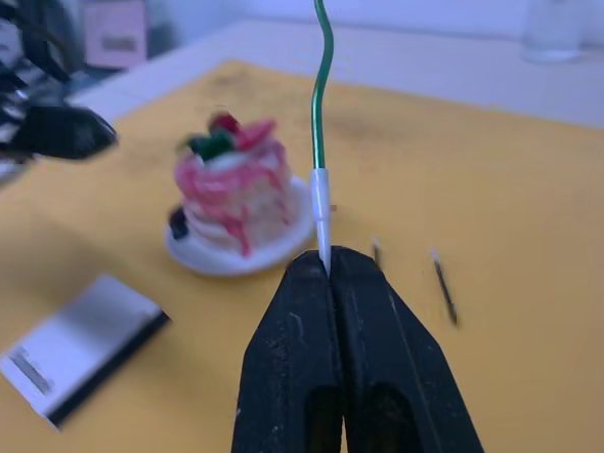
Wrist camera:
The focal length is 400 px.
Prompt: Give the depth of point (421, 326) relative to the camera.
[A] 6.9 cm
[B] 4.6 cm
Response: [A]

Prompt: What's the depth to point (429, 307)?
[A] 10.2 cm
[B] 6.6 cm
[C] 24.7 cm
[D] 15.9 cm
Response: [C]

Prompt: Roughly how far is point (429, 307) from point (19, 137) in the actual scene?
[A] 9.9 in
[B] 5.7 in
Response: [A]

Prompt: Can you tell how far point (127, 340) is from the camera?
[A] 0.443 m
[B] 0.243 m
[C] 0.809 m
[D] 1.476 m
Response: [B]

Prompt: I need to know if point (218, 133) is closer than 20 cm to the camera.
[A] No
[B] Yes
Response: [A]

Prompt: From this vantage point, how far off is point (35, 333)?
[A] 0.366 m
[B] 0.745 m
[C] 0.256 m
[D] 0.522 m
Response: [C]

